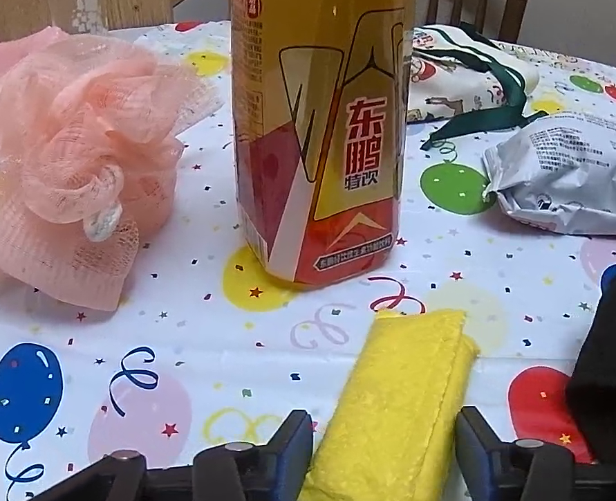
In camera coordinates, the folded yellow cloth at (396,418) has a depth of fourteen centimetres.
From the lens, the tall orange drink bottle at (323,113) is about sixteen centimetres away.
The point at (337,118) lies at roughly seventeen centimetres from the camera.
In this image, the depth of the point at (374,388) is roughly fifteen centimetres.
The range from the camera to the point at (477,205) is twenty-six centimetres.
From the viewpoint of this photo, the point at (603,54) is one hundred two centimetres away.
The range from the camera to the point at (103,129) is seventeen centimetres.
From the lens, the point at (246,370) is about eighteen centimetres away.
